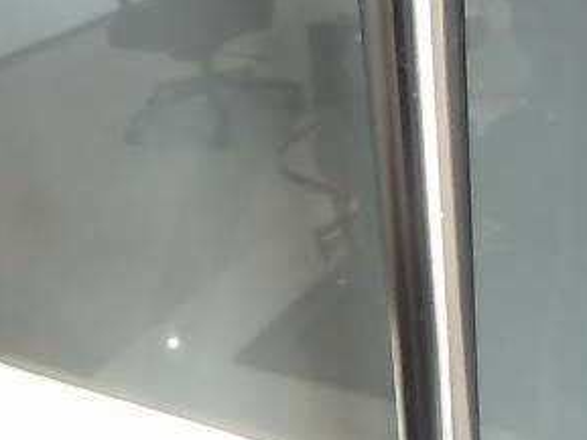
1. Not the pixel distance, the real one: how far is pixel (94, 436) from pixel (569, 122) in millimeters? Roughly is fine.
283 millimetres
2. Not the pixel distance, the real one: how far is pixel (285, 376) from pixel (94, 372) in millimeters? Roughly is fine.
122 millimetres
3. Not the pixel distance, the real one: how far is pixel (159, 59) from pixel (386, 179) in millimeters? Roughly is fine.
136 millimetres
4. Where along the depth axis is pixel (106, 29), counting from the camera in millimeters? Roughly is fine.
354 millimetres
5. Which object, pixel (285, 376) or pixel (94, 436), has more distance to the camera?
Pixel (94, 436)
